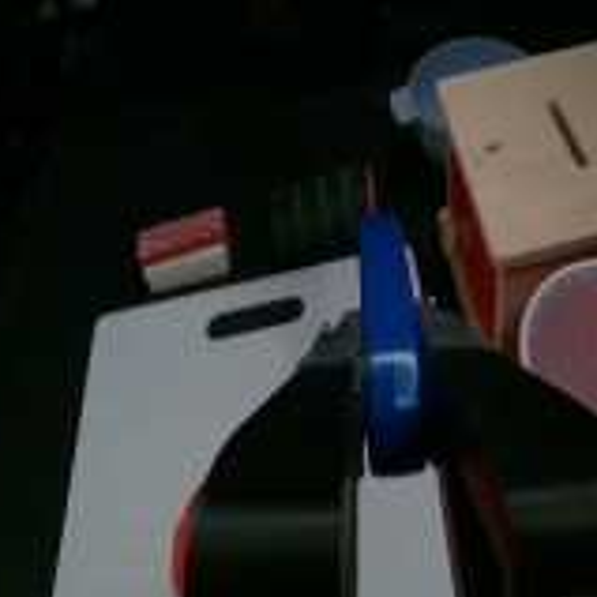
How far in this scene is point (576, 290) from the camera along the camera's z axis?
0.33 m

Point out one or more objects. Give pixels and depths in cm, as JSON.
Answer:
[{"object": "blue handle", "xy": [381, 354], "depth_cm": 11.8}, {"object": "board", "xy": [152, 463], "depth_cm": 44.1}]

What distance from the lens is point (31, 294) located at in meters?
0.57

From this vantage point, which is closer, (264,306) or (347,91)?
(264,306)

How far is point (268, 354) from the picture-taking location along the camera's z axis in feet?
1.55

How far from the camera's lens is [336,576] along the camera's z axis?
72 mm

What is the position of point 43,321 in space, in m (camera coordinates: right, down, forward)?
(-0.225, 0.014, 0.550)

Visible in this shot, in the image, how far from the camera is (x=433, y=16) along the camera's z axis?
663 mm

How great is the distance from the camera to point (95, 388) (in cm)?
49.2

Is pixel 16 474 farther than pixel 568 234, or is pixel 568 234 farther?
pixel 16 474

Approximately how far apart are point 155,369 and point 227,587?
0.43 meters

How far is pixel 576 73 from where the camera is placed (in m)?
0.41

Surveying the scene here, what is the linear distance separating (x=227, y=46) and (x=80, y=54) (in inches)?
8.35

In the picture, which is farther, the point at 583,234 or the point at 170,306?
the point at 170,306

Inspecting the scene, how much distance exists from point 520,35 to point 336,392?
633 millimetres

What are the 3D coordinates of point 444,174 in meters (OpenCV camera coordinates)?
(0.138, -0.088, 0.543)

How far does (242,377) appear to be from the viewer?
46.7 centimetres

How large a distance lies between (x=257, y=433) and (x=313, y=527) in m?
0.02
